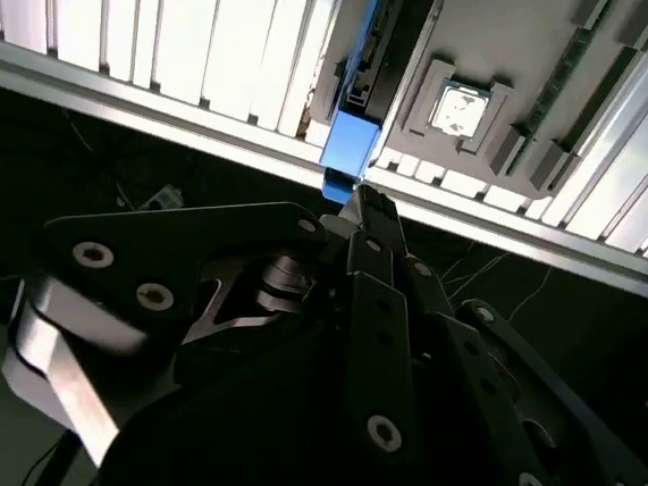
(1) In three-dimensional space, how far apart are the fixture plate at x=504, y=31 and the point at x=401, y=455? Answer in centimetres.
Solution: 31.9
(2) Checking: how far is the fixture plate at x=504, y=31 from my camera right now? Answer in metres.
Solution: 0.304
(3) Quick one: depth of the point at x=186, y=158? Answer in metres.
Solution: 1.290
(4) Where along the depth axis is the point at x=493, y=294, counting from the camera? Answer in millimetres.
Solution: 1483
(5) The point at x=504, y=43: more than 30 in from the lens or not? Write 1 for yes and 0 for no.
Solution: 0
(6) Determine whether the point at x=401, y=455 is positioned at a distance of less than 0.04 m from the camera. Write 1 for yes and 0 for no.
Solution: 0
